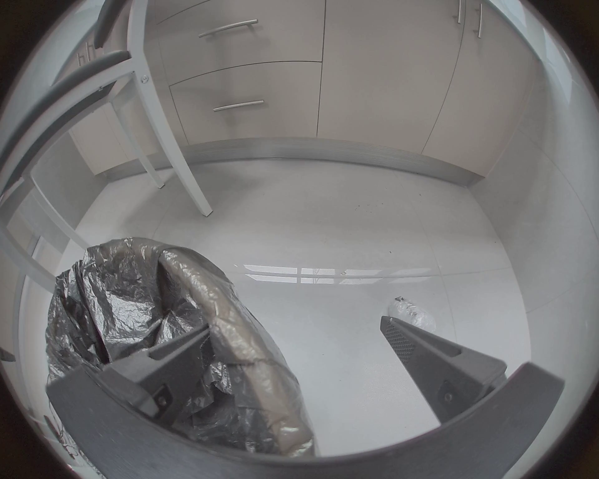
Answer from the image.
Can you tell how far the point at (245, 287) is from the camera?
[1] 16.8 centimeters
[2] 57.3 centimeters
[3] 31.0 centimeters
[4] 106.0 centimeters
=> [3] 31.0 centimeters
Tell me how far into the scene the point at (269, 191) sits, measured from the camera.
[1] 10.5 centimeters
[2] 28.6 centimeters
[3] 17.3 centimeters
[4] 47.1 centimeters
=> [4] 47.1 centimeters
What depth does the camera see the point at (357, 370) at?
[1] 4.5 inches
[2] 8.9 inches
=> [2] 8.9 inches
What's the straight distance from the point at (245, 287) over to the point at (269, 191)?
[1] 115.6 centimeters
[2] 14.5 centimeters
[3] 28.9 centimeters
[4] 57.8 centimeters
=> [3] 28.9 centimeters
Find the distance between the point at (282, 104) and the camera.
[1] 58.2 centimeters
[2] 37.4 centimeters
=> [2] 37.4 centimeters
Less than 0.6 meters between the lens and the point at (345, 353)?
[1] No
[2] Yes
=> [2] Yes
